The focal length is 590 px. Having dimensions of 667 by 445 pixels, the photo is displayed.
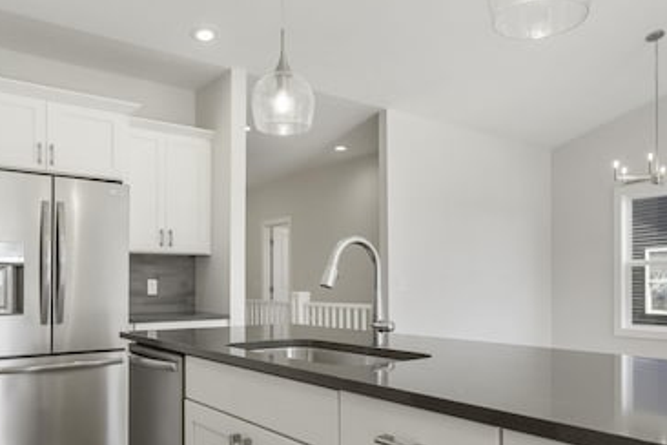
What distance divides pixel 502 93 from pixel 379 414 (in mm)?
4803

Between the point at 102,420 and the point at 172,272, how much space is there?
1.43 m

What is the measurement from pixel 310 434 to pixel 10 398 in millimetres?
2571

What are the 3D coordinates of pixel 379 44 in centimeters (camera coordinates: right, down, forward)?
(35, -130, 451)

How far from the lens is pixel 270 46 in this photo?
14.1 feet

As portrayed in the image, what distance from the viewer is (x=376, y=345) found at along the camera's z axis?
6.72ft

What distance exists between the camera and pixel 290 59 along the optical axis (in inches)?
180

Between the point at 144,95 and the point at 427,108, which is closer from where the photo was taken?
the point at 144,95

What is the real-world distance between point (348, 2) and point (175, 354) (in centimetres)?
273

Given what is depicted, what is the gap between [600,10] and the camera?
4477mm

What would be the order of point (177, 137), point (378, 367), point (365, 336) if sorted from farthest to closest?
point (177, 137) → point (365, 336) → point (378, 367)

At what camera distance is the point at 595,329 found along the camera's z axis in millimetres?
6740

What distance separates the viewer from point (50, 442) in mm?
3391

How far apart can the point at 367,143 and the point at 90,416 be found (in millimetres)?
4116

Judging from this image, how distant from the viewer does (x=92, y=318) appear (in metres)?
3.63

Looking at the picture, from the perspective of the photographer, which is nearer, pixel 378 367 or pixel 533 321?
pixel 378 367

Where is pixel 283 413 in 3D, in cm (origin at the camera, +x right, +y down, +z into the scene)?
(-14, 54, 162)

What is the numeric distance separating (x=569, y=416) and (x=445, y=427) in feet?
0.88

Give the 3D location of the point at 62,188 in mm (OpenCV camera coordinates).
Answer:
(-1639, -193, 3601)

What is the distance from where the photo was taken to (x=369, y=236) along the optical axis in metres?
6.94

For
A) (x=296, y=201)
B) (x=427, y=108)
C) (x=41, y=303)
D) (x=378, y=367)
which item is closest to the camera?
(x=378, y=367)

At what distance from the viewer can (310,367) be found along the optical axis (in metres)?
1.54

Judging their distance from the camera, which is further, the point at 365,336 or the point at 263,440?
the point at 365,336
